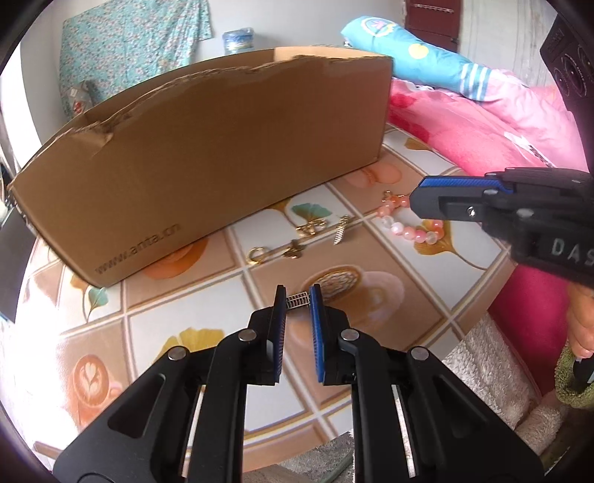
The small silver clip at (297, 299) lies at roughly 12.7 centimeters from the camera.
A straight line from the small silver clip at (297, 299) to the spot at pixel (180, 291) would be 7.9 centimeters long.
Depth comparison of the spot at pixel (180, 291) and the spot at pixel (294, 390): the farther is the spot at pixel (180, 291).
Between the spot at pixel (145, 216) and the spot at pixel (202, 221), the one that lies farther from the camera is the spot at pixel (202, 221).
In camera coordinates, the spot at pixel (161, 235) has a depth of 13.8 centimeters.
